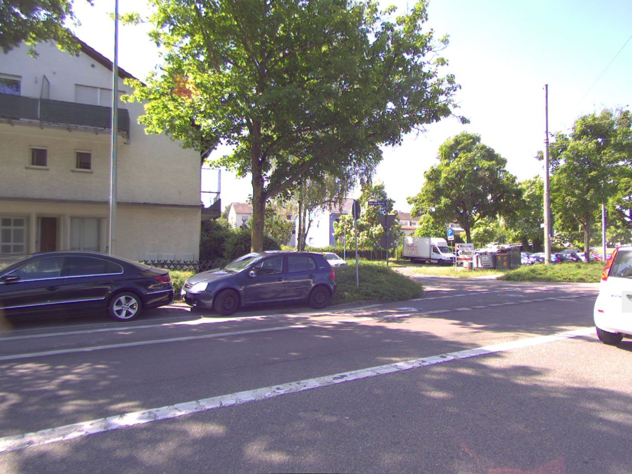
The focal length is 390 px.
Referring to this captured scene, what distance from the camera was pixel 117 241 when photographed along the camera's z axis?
16982mm

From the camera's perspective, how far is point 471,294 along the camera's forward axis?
41.6ft

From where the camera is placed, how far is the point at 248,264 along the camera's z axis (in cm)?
960

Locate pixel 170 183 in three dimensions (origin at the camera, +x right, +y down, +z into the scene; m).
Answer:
(-6.70, -2.38, 17.88)

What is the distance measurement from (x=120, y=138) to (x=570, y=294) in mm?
18148

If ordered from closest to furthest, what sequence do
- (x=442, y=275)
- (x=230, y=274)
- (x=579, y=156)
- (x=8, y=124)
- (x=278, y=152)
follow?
(x=230, y=274)
(x=278, y=152)
(x=8, y=124)
(x=442, y=275)
(x=579, y=156)

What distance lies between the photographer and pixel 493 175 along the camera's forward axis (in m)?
26.5

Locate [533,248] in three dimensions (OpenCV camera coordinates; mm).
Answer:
(35641, 1761, 64224)

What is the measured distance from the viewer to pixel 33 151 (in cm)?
1717

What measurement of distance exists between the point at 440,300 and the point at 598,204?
22.6 m

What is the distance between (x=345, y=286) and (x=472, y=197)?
23122 mm

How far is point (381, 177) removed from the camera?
1878 inches

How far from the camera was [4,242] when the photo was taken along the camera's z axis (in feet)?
51.0

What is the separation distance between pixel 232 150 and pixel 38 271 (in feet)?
28.3

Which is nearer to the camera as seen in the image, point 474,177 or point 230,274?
point 230,274

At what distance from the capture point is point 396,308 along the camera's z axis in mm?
9654

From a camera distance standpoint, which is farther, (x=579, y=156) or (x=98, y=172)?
(x=579, y=156)

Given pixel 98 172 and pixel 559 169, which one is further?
pixel 559 169

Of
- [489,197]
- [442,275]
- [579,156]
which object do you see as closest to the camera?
[442,275]

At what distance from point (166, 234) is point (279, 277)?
993cm

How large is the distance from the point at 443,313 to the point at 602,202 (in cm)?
2598

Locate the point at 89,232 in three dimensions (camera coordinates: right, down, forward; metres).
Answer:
(-9.70, -0.20, 16.56)

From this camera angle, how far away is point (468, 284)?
54.2ft
